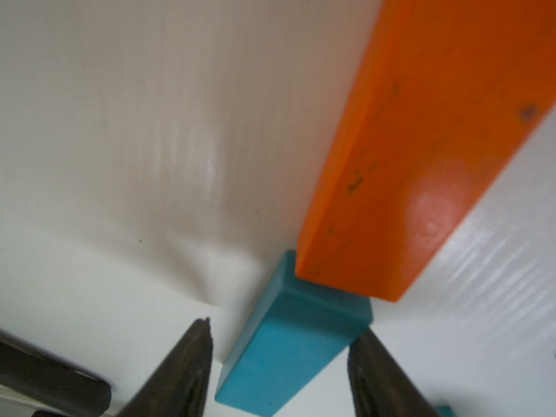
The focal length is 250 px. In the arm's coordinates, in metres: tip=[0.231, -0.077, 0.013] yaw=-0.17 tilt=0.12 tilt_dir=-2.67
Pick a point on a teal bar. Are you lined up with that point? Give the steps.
Teal bar: pixel (291, 356)
Going straight down, the gripper lands at: (279, 332)
Gap right in the picture ≈ 0.005 m
Gap up in the picture ≈ -0.002 m
Picture right, in the arm's axes = (cos(yaw), sin(yaw)) = (cos(-0.17), sin(-0.17)) = (0.986, -0.169)
Picture up, in the arm's axes = (-sin(yaw), cos(yaw)) = (0.169, 0.986)
Move = gap right × picture right + gap up × picture up = 0.005 × (0.986, -0.169) + (-0.002) × (0.169, 0.986) = (0.005, -0.003) m
Goal = tip + move = (0.231, -0.077) + (0.005, -0.003) = (0.236, -0.080) m
Distance to move = √(0.005² + (-0.003)²) = 0.006 m
Lined up (within 0.02 m)? 0.006 < 0.02, so yes
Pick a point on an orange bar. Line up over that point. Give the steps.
Orange bar: pixel (428, 139)
Going straight down, the gripper lands at: (279, 332)
Gap right in the picture ≈ 0.029 m
Gap up in the picture ≈ 0.076 m
Picture right, in the arm's axes = (cos(yaw), sin(yaw)) = (cos(-0.17), sin(-0.17)) = (0.986, -0.169)
Picture up, in the arm's axes = (-sin(yaw), cos(yaw)) = (0.169, 0.986)
Move = gap right × picture right + gap up × picture up = 0.029 × (0.986, -0.169) + 0.076 × (0.169, 0.986) = (0.041, 0.070) m
Goal = tip + move = (0.231, -0.077) + (0.041, 0.070) = (0.272, -0.007) m
Distance to move = √(0.041² + 0.070²) = 0.081 m
Lined up already (within 0.02 m)? 0.081 ≥ 0.02, so no
